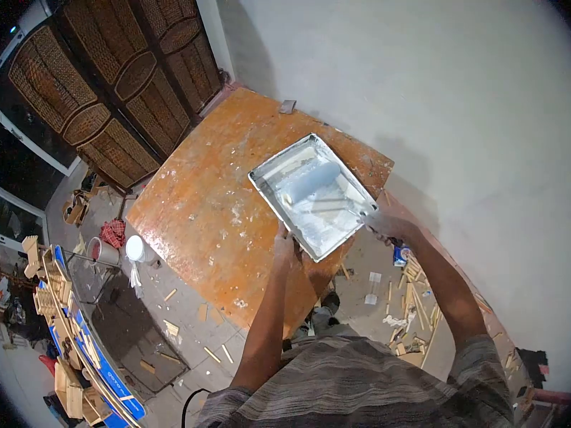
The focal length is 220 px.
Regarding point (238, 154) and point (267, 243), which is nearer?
point (267, 243)

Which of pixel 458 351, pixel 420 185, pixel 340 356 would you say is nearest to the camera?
pixel 458 351

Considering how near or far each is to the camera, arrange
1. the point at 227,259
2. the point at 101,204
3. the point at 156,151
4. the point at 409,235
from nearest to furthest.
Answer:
the point at 409,235, the point at 227,259, the point at 156,151, the point at 101,204

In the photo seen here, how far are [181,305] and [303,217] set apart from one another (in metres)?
1.288

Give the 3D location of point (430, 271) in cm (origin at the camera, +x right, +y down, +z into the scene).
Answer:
(30.6, 12.2, 37.6)

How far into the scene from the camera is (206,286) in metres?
0.658

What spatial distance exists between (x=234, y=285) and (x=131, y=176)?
1573 mm

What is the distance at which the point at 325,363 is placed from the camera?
1.111 ft

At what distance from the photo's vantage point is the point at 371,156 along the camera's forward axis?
0.787 m

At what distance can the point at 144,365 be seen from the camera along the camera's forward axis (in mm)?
1146

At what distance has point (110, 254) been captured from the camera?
1.454m

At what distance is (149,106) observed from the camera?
3.941 feet

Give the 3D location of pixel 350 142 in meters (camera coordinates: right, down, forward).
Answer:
(0.257, -0.282, 0.806)

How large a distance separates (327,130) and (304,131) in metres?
0.096

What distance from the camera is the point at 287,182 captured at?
2.475ft

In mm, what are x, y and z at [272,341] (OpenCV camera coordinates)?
(-27, 251, 380)

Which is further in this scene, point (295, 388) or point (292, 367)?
point (292, 367)

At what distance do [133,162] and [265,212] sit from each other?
143.0 centimetres

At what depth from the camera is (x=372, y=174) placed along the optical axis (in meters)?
0.765

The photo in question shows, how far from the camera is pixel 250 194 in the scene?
0.750 metres

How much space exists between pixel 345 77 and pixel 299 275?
43.32 inches

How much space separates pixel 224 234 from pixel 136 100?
1.212 meters

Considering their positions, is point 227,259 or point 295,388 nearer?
point 295,388
